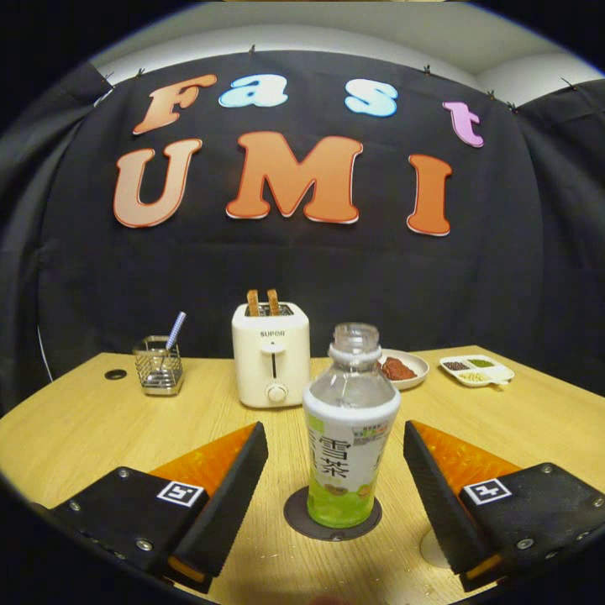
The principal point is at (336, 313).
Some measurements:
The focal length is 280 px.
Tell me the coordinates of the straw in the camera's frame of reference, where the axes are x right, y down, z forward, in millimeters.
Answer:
(-293, 6, 462)
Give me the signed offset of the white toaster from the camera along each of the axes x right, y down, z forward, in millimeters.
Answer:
(-91, 38, 374)
